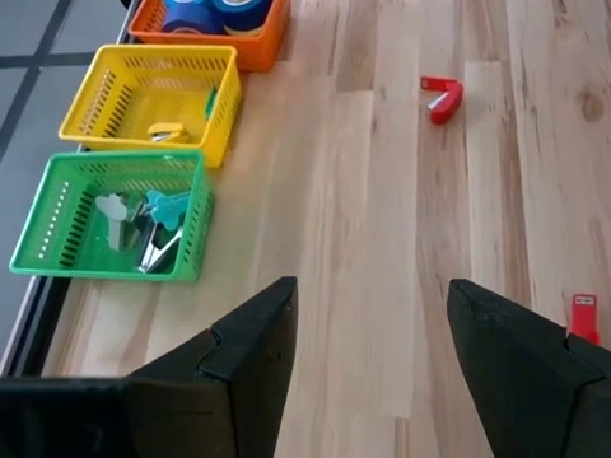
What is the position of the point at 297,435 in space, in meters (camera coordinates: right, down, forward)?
(-0.006, 0.155, 0.307)

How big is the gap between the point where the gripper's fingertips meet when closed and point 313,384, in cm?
23.3

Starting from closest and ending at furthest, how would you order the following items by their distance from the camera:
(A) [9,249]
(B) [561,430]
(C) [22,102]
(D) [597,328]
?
(B) [561,430]
(D) [597,328]
(A) [9,249]
(C) [22,102]

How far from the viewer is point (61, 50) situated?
1899 millimetres

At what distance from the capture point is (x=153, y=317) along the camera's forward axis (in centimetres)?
37.1

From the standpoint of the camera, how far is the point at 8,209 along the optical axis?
63.57 inches

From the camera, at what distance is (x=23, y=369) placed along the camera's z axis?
0.368m

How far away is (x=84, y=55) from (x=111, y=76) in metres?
1.702

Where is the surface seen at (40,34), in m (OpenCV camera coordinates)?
(-1.209, -0.888, 1.978)

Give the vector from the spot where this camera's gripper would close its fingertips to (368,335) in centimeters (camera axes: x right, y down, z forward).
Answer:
(3.2, 6.4, 21.4)

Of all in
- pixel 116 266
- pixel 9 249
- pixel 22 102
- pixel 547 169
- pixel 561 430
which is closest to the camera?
pixel 561 430

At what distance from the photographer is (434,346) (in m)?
0.307

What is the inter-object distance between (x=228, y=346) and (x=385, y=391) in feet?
0.873

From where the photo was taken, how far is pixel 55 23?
6.505 ft

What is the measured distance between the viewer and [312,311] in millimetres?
340

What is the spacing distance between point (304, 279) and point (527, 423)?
287 mm

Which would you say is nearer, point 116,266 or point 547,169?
point 547,169

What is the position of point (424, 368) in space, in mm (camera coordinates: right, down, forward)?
(90, 105, 303)

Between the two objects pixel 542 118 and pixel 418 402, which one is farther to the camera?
pixel 542 118

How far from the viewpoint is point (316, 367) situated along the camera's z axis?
32.3cm

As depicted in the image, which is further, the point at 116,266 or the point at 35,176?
the point at 35,176

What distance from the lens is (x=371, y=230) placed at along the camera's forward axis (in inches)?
13.97

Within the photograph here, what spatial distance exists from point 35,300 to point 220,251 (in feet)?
0.563

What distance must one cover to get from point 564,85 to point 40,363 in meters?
0.536

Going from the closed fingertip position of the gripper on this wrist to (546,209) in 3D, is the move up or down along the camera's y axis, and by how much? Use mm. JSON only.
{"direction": "up", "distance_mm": 36}

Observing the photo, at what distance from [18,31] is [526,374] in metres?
2.567

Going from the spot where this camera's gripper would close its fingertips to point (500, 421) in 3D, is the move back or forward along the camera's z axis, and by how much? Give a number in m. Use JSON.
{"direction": "back", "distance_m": 0.032}
